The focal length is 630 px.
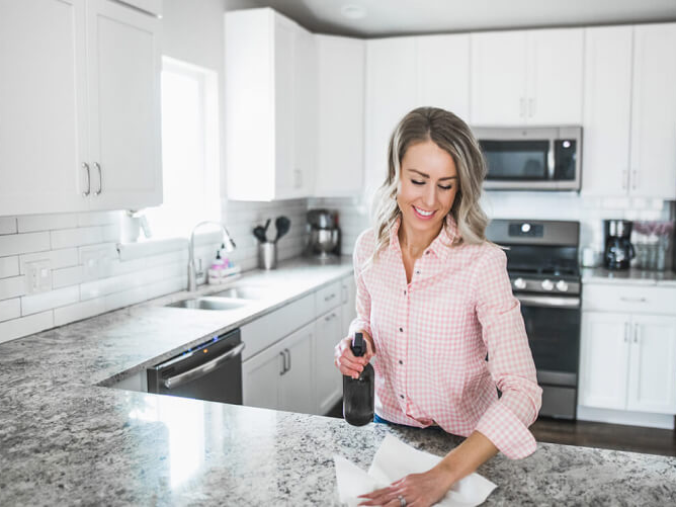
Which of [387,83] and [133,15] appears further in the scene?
[387,83]

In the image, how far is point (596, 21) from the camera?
4205 mm

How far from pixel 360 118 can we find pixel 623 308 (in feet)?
7.08

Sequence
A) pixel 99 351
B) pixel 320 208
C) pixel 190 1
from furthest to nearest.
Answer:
pixel 320 208 → pixel 190 1 → pixel 99 351

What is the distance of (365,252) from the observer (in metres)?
1.71

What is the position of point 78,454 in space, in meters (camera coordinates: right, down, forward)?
(-0.53, 0.41, 1.29)

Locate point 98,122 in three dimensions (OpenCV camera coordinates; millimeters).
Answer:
(-820, -447, 2165)

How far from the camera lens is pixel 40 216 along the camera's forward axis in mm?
2393

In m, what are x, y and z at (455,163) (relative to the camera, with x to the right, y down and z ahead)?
(0.27, -0.20, 1.41)

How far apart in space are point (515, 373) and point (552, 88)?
10.9ft

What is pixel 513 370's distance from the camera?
128 centimetres

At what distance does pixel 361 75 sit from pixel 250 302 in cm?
213

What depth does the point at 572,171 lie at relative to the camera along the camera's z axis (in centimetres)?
405

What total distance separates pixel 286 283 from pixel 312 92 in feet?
4.76

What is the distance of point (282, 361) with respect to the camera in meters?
3.14

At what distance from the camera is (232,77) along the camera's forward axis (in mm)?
3679

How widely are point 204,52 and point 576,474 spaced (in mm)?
2952

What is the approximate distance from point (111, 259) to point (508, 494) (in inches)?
84.7

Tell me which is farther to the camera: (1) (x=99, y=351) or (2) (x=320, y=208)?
(2) (x=320, y=208)

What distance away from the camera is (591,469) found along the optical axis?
122cm

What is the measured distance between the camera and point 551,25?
4329 millimetres

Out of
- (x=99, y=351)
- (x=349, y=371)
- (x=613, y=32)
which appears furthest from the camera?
(x=613, y=32)

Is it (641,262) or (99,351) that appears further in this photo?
(641,262)
